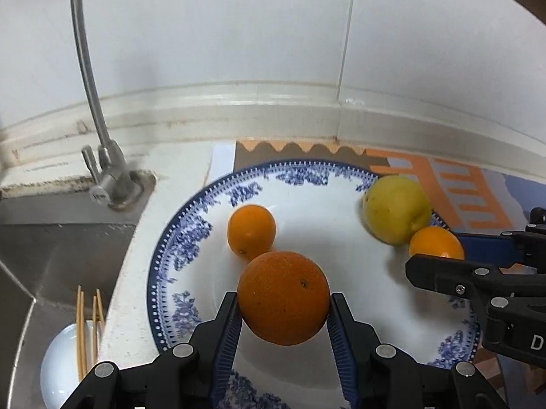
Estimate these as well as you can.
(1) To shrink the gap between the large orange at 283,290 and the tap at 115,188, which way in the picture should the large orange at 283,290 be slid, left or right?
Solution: left
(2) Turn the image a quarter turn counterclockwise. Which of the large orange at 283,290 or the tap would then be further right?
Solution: the large orange
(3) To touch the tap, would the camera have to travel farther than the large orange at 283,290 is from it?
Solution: yes
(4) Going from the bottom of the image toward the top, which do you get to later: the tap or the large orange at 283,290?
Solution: the tap
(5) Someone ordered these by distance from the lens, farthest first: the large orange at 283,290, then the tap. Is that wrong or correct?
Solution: wrong
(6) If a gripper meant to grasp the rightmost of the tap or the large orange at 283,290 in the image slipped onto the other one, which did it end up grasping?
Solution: the tap
